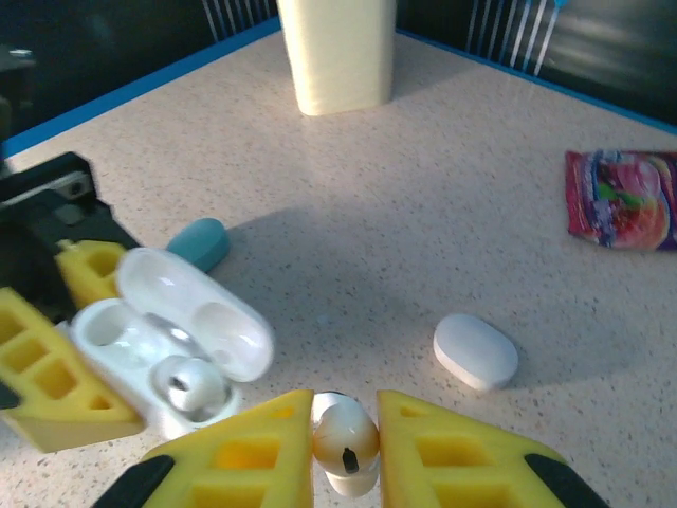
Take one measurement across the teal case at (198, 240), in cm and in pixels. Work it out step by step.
Real span ~ 4.3 cm
Endpoints: (186, 228), (220, 261)
Span in the image = sqrt((220 - 186)**2 + (261 - 228)**2) = 47 px
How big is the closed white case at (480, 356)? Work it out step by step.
Real span ~ 5.9 cm
Endpoints: (435, 327), (512, 376)
Span in the image = sqrt((512 - 435)**2 + (376 - 327)**2) = 91 px
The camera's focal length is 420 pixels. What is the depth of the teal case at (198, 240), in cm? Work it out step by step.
Depth = focal length * real span / span in the image = 420 * 4.3 / 47 = 38.4 cm
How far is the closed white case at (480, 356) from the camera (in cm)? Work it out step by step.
Depth = focal length * real span / span in the image = 420 * 5.9 / 91 = 27.2 cm
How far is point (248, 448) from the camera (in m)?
0.071
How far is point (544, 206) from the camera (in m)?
0.394
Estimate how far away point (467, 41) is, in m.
0.605
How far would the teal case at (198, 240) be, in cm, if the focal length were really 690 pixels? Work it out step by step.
Depth = focal length * real span / span in the image = 690 * 4.3 / 47 = 63.1 cm
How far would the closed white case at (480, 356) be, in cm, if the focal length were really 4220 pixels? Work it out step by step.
Depth = focal length * real span / span in the image = 4220 * 5.9 / 91 = 273.6 cm
